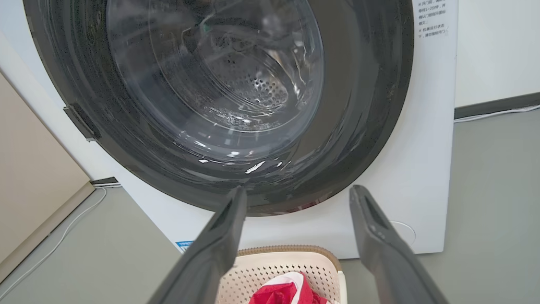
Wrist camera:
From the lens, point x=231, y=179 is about 402 millimetres away.
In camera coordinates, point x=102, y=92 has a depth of 397 millimetres.
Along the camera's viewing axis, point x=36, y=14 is 332 millimetres out.
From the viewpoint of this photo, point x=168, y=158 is 427 millimetres away.
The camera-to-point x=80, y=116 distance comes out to 403 millimetres.
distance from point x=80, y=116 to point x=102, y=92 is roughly 49 millimetres
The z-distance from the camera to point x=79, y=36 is 356 millimetres.
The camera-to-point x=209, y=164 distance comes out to 413 millimetres.
